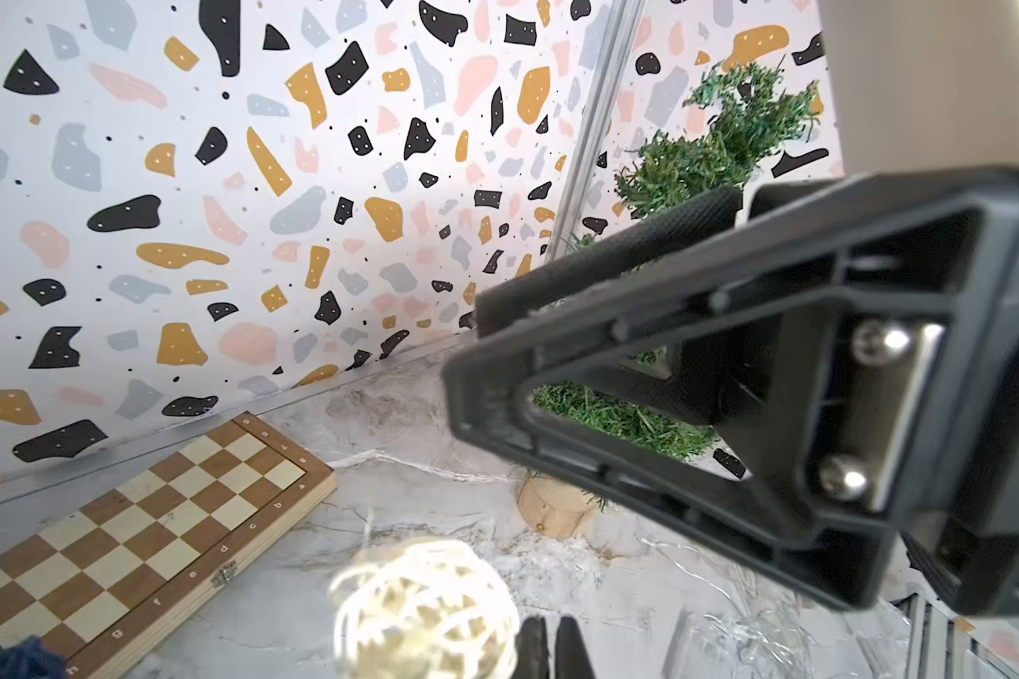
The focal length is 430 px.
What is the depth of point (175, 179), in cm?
36.5
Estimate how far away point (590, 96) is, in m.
0.65
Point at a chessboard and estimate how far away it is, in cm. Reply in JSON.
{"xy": [97, 586], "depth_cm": 32.1}
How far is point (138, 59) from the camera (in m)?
0.31
